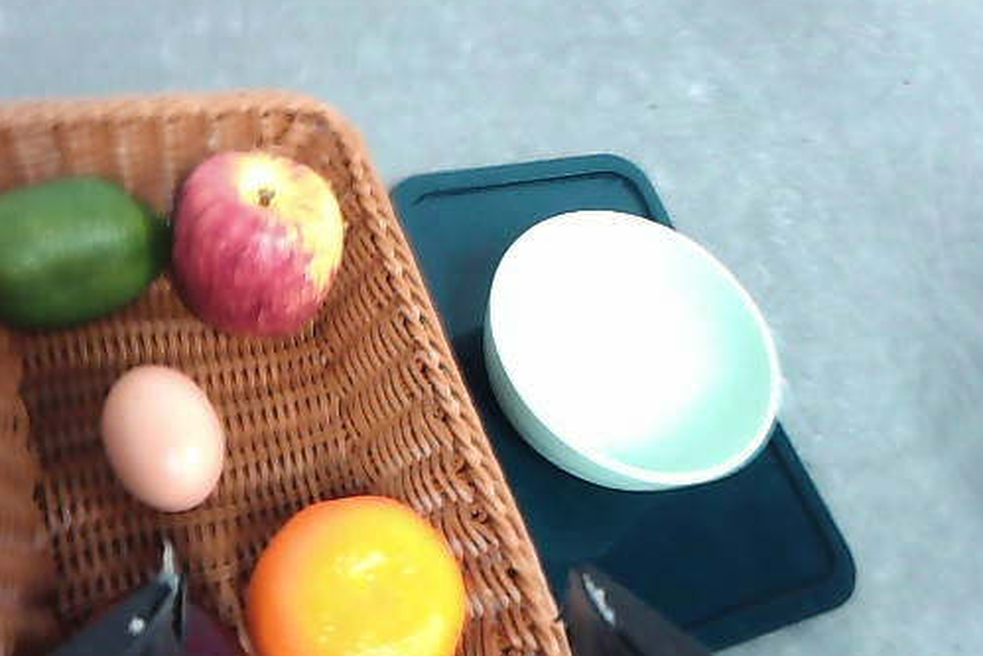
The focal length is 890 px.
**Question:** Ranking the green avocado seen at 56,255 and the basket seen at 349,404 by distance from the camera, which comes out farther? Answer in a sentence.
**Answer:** Of the green avocado seen at 56,255 and the basket seen at 349,404, the one farther from the camera is the basket.

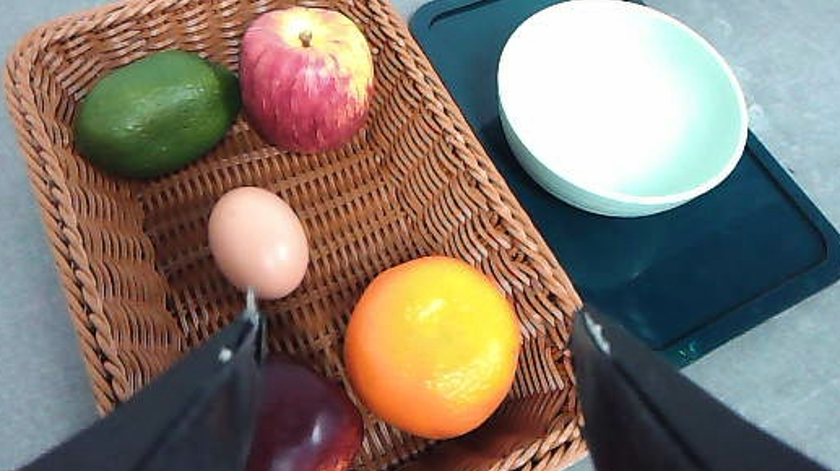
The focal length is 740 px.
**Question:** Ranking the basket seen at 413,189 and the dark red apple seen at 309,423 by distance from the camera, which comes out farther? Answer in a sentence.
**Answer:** Of the basket seen at 413,189 and the dark red apple seen at 309,423, the one farther from the camera is the basket.

